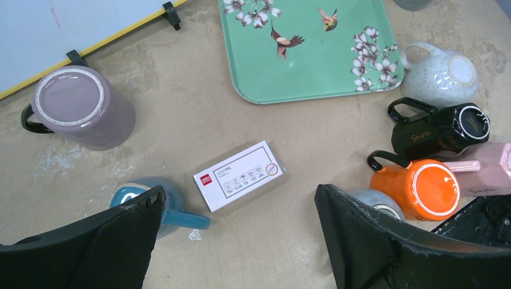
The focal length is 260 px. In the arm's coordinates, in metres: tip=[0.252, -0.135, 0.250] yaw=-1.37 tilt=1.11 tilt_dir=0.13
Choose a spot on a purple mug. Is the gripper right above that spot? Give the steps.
Purple mug: pixel (82, 111)
Going straight down, the gripper lands at: (230, 207)
Gap right in the image ~ -0.173 m
Gap up in the image ~ 0.101 m
Image right, in the arm's axes = (cos(yaw), sin(yaw)) = (cos(-1.37), sin(-1.37)) = (0.199, -0.980)
Image up, in the arm's axes = (-sin(yaw), cos(yaw)) = (0.980, 0.199)
Move = gap right * image right + gap up * image up = -0.173 * (0.199, -0.980) + 0.101 * (0.980, 0.199) = (0.065, 0.190) m
Goal = tip + move = (0.252, -0.135) + (0.065, 0.190) = (0.317, 0.055) m
Distance to move = sqrt(0.065**2 + 0.190**2) = 0.201 m
Lined up (within 0.02 m)? 0.201 >= 0.02, so no
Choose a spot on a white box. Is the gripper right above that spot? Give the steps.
White box: pixel (250, 168)
Going straight down, the gripper lands at: (230, 207)
Gap right in the image ~ 0.025 m
Gap up in the image ~ 0.051 m
Image right, in the arm's axes = (cos(yaw), sin(yaw)) = (cos(-1.37), sin(-1.37)) = (0.199, -0.980)
Image up, in the arm's axes = (-sin(yaw), cos(yaw)) = (0.980, 0.199)
Move = gap right * image right + gap up * image up = 0.025 * (0.199, -0.980) + 0.051 * (0.980, 0.199) = (0.055, -0.014) m
Goal = tip + move = (0.252, -0.135) + (0.055, -0.014) = (0.307, -0.149) m
Distance to move = sqrt(0.055**2 + (-0.014)**2) = 0.057 m
Lined up (within 0.02 m)? 0.057 >= 0.02, so no
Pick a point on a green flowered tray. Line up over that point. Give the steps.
Green flowered tray: pixel (313, 50)
Going straight down, the gripper lands at: (230, 207)
Gap right in the image ~ 0.134 m
Gap up in the image ~ 0.268 m
Image right, in the arm's axes = (cos(yaw), sin(yaw)) = (cos(-1.37), sin(-1.37)) = (0.199, -0.980)
Image up, in the arm's axes = (-sin(yaw), cos(yaw)) = (0.980, 0.199)
Move = gap right * image right + gap up * image up = 0.134 * (0.199, -0.980) + 0.268 * (0.980, 0.199) = (0.289, -0.078) m
Goal = tip + move = (0.252, -0.135) + (0.289, -0.078) = (0.541, -0.213) m
Distance to move = sqrt(0.289**2 + (-0.078)**2) = 0.299 m
Lined up before moving (within 0.02 m)? 0.299 >= 0.02, so no
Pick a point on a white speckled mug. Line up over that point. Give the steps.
White speckled mug: pixel (440, 82)
Going straight down, the gripper lands at: (230, 207)
Gap right in the image ~ 0.309 m
Gap up in the image ~ 0.184 m
Image right, in the arm's axes = (cos(yaw), sin(yaw)) = (cos(-1.37), sin(-1.37)) = (0.199, -0.980)
Image up, in the arm's axes = (-sin(yaw), cos(yaw)) = (0.980, 0.199)
Move = gap right * image right + gap up * image up = 0.309 * (0.199, -0.980) + 0.184 * (0.980, 0.199) = (0.242, -0.266) m
Goal = tip + move = (0.252, -0.135) + (0.242, -0.266) = (0.494, -0.401) m
Distance to move = sqrt(0.242**2 + (-0.266)**2) = 0.360 m
Lined up before moving (within 0.02 m)? 0.360 >= 0.02, so no
